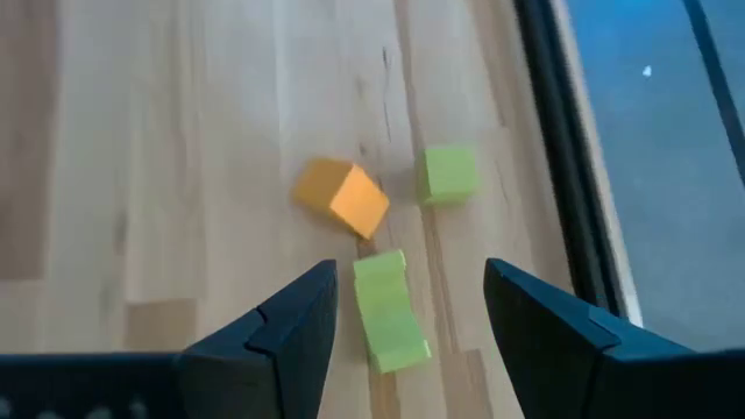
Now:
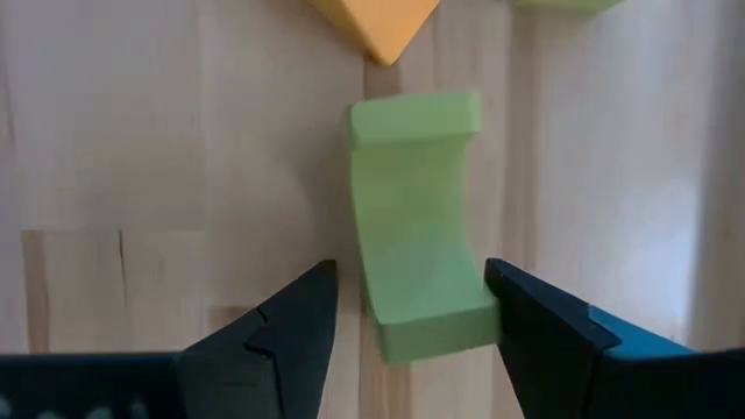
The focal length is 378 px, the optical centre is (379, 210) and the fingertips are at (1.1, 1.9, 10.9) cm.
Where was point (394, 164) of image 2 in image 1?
[373, 285]
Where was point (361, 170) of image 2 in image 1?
[359, 288]
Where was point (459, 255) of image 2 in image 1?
[410, 322]
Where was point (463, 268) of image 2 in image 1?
[412, 326]
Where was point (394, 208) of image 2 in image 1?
[376, 304]
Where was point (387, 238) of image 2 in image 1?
[374, 317]
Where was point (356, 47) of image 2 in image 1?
[350, 233]
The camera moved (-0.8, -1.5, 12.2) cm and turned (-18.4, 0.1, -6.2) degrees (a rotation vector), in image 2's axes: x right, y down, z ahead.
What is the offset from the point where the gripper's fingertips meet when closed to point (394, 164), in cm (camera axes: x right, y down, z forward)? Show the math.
In image 1: (373, 285)
Lens distortion: small
Corrected for the turn = (373, 285) rotated by (18.4, -0.1, 6.2) degrees = (371, 162)
Shift in x = 371 − 394 = -23 px
Pixels from centre = 371 − 379 = -8 px
Depth = (focal length × move right − pixels from centre × move ahead) ÷ shift = (378 × (-0.8) − (-8) × 12.2) ÷ (-23) = (-302.4 − (-97.6)) ÷ (-23) = -204.8 ÷ (-23) = 8.9 cm
Right of the camera = (x − centre x) × depth ÷ focal length = (394 − 379) × 8.9 ÷ 378 = 0.4 cm
Down from the camera = (y − centre y) × depth ÷ focal length = (164 − 210) × 8.9 ÷ 378 = -1.1 cm
From the fingertips = (right, down, depth) − fingertips = (0.4, -1.1, 8.9) − (1.1, 1.9, 10.9) = (-0.7, -3.0, -2.0) cm
Between the fingers? no
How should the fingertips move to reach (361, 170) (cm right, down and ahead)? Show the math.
In image 1: (359, 288)
Lens distortion: small
Corrected for the turn = (359, 288) rotated by (18.4, -0.1, 6.2) degrees = (357, 163)
Shift in y = 163 − 170 = -7 px, too small to triangulate
Depth by eye ≈ 9.2 cm
Right of the camera = (x − centre x) × depth ÷ focal length = (361 − 379) × 9.2 ÷ 378 = -0.4 cm
Down from the camera = (y − centre y) × depth ÷ focal length = (170 − 210) × 9.2 ÷ 378 = -1.0 cm
From the fingertips = (right, down, depth) − fingertips = (-0.4, -1.0, 9.2) − (1.1, 1.9, 10.9) = (-1.5, -2.9, -1.7) cm
Between the fingers? no
